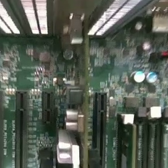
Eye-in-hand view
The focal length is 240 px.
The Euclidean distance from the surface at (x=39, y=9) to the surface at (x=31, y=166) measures 12.8 cm.
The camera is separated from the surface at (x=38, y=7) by 11.6 cm.
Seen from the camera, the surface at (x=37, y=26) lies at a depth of 15.9 cm.
